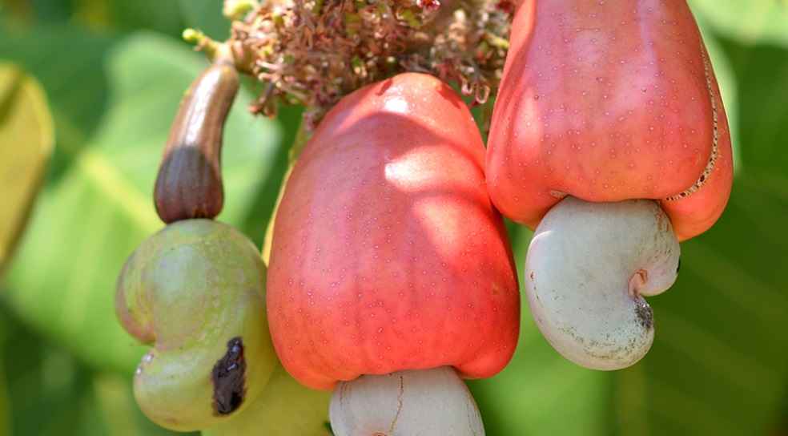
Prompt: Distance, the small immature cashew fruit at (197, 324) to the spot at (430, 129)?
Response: roughly 2.3 inches

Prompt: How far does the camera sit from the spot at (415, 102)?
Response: roughly 12.8 inches

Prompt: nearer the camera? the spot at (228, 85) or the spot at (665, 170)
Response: the spot at (665, 170)

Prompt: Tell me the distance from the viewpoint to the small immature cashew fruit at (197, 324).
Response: roughly 12.7 inches

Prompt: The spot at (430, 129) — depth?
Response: roughly 12.6 inches

